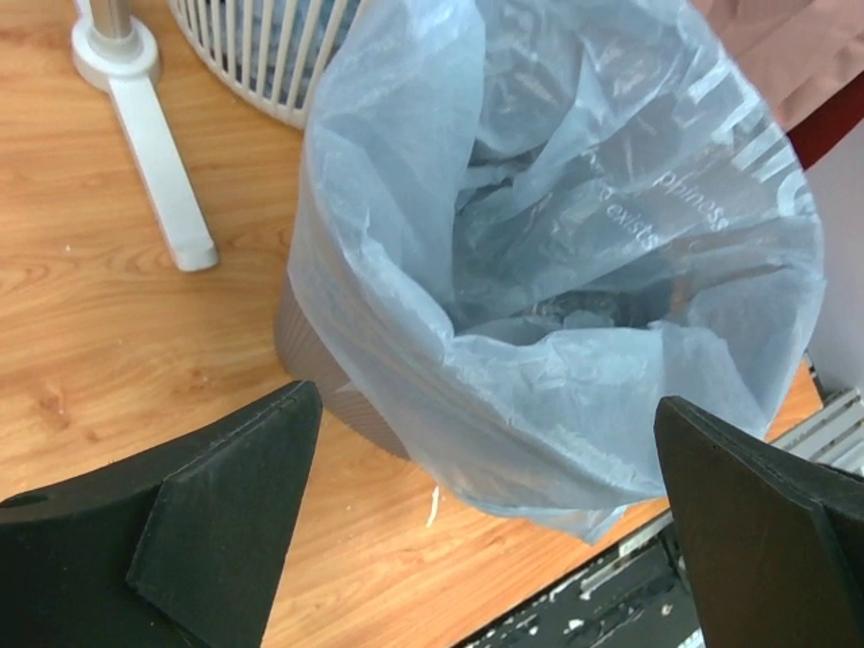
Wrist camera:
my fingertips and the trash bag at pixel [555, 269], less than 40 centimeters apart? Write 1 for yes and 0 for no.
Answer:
1
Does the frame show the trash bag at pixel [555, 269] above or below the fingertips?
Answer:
above
